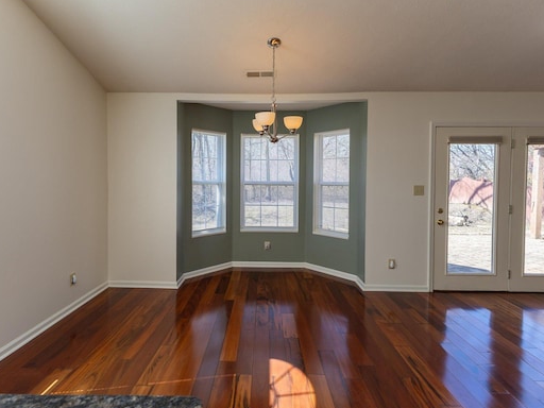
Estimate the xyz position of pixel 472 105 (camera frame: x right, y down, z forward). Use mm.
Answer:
(2408, -1185, 4150)

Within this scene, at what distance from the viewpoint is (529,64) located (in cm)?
357

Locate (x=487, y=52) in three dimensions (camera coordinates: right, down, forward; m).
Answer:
(2.09, -1.47, 3.36)

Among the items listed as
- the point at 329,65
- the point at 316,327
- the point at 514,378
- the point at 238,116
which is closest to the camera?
the point at 514,378

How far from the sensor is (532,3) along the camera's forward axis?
2745 millimetres

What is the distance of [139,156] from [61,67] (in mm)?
1260

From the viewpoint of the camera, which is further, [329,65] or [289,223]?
[289,223]

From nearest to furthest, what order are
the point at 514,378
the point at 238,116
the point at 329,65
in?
the point at 514,378 → the point at 329,65 → the point at 238,116

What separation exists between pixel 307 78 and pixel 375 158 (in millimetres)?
1287

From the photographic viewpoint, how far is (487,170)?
4.19 meters

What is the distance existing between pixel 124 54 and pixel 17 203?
5.83 feet

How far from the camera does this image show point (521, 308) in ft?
12.1

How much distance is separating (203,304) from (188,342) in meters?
0.91

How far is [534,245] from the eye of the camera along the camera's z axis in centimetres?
423

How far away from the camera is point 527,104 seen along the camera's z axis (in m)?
4.15

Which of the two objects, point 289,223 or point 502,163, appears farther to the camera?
point 289,223

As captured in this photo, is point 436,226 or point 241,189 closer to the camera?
point 436,226

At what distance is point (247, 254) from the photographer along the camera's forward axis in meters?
5.20

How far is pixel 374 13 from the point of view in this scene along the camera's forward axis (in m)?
2.83

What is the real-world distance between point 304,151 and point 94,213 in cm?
305

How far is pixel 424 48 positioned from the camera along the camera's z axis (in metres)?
3.30

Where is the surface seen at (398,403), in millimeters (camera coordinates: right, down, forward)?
(745, 1175, 1981)

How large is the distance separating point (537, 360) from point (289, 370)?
73.2 inches
